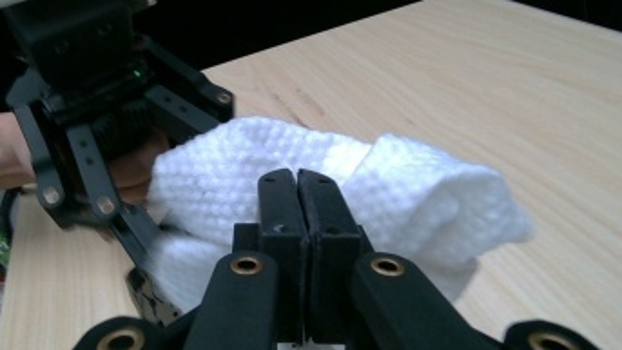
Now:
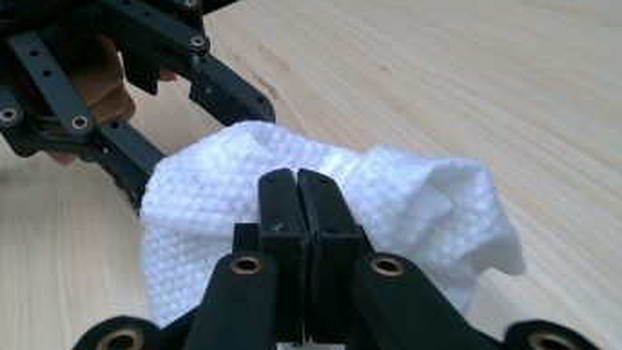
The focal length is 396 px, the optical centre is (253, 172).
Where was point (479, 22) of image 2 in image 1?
[496, 87]
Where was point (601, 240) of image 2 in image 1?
[591, 286]
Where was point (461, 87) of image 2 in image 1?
[477, 144]
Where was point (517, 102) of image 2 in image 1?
[526, 162]
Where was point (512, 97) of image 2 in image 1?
[521, 156]
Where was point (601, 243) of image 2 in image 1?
[591, 289]
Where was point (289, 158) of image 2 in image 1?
moved
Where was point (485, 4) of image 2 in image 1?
[501, 71]
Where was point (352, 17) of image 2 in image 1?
[382, 71]
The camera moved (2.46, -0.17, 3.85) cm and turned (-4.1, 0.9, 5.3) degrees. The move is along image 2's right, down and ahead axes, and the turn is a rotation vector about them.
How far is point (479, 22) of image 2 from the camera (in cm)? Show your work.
Same point in image 1: (496, 87)
Lens distortion: small
Corrected for the turn = (496, 87) rotated by (4.1, -0.9, -5.3) degrees = (482, 36)
Parallax in y = 36 - 22 = 14 px
Pixels from centre = 36 - 172 = -136 px
Depth = (focal length * move down - pixels from centre * move ahead) / parallax = (396 * (-0.17) - (-136) * 3.85) / 14 = (-67.32 - (-523.6)) / 14 = 456.28 / 14 = 32.6 cm
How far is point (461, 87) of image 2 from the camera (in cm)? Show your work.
Same point in image 1: (477, 144)
Lens distortion: small
Corrected for the turn = (477, 144) rotated by (4.1, -0.9, -5.3) degrees = (466, 95)
Parallax in y = 95 - 87 = 8 px, too small to triangulate
Estimated depth ~ 26.8 cm
